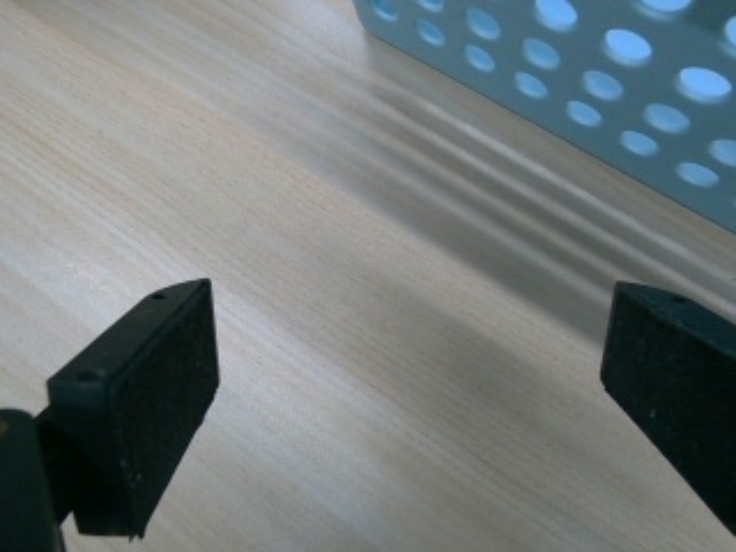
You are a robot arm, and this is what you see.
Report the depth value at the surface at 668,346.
Approximately 80 mm

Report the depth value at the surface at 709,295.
Approximately 136 mm

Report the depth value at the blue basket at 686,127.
Approximately 104 mm

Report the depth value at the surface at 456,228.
Approximately 148 mm

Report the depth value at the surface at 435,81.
Approximately 153 mm

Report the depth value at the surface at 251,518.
Approximately 148 mm

